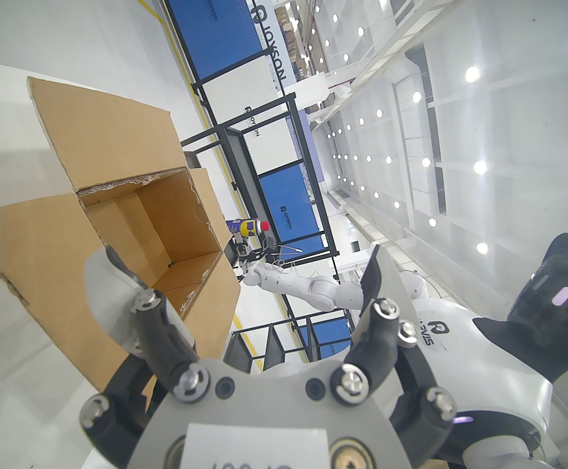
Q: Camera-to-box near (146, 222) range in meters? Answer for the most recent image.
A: It's 0.53 meters away.
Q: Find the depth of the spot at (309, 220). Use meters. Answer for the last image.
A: About 3.30 meters.
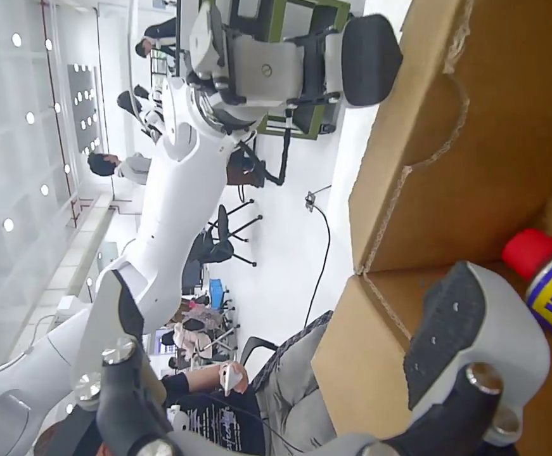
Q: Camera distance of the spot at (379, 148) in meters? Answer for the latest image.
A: 0.22 meters from the camera.
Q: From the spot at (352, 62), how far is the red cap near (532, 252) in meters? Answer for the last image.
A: About 0.19 meters apart.
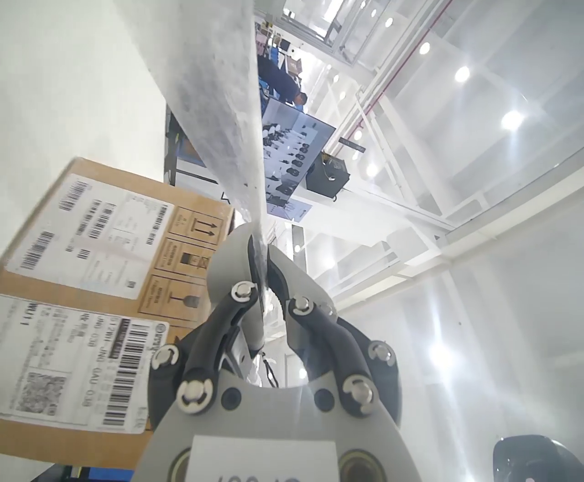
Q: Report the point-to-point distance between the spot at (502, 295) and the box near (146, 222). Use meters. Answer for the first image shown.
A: Somewhere around 6.02 meters.
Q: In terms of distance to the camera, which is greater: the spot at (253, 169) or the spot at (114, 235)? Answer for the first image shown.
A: The spot at (253, 169) lies farther out.
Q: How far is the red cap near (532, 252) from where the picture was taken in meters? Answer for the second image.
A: That's 0.20 meters.
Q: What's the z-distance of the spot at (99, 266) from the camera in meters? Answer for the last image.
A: It's roughly 0.17 meters from the lens.
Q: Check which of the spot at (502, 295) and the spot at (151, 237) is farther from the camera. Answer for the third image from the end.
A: The spot at (502, 295) lies farther out.
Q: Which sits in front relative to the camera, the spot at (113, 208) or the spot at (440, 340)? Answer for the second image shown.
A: The spot at (440, 340) is nearer.
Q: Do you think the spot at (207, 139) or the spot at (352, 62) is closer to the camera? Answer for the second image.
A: That's the spot at (352, 62).
